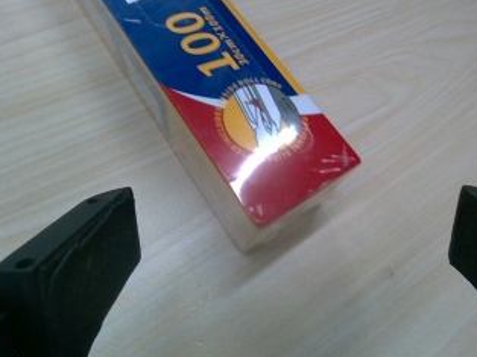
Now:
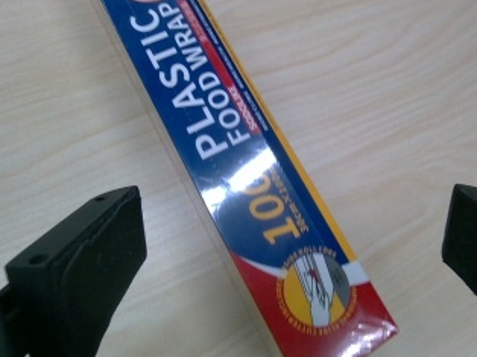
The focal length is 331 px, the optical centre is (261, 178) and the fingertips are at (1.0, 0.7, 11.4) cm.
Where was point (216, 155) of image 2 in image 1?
[143, 0]
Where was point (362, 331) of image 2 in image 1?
[318, 161]
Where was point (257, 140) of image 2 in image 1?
out of view
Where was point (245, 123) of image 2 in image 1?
out of view
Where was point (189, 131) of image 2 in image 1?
out of view
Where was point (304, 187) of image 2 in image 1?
[242, 28]
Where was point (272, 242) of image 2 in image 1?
[208, 74]
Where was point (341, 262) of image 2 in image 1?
[287, 93]
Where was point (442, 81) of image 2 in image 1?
out of view
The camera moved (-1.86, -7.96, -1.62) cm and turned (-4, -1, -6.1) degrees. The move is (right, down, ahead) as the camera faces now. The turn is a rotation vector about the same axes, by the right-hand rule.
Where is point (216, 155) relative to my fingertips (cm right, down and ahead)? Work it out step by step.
Same point in image 1: (143, 0)
Lens distortion: small
With the camera's turn undone = (143, 0) rotated by (4, 1, 6.1) degrees = (166, -42)
Parallax in y = -42 - 155 = -197 px
Pixels from centre = -42 - 178 = -220 px
Depth = (focal length * move down - pixels from centre * move ahead) / parallax = (331 * (-7.96) - (-220) * (-1.62)) / (-197) = (-2634.76 - 356.4) / (-197) = -2991.16 / (-197) = 15.2 cm
Right of the camera = (x - centre x) * depth / focal length = (216 - 261) * 15.2 / 331 = -2.1 cm
Down from the camera = (y - centre y) * depth / focal length = (155 - 178) * 15.2 / 331 = -1.1 cm
Offset = (right, down, depth) - fingertips = (-2.1, -1.1, 15.2) - (1.0, 0.7, 11.4) = (-3.1, -1.8, 3.8) cm
Would the fingertips close on that exact spot? no
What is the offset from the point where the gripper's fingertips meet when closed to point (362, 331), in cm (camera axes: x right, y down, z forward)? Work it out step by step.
Same point in image 1: (318, 161)
Lens distortion: small
With the camera's turn undone = (318, 161) rotated by (4, 1, 6.1) degrees = (327, 144)
Parallax in y = 144 - 331 = -187 px
Pixels from centre = 144 - 178 = -34 px
Depth = (focal length * move down - pixels from centre * move ahead) / parallax = (331 * (-7.96) - (-34) * (-1.62)) / (-187) = (-2634.76 - 55.08) / (-187) = -2689.84 / (-187) = 14.4 cm
Right of the camera = (x - centre x) * depth / focal length = (362 - 261) * 14.4 / 331 = 4.4 cm
Down from the camera = (y - centre y) * depth / focal length = (331 - 178) * 14.4 / 331 = 6.7 cm
Offset = (right, down, depth) - fingertips = (4.4, 6.7, 14.4) - (1.0, 0.7, 11.4) = (3.4, 6.0, 3.0) cm
Would the fingertips close on that exact spot? no
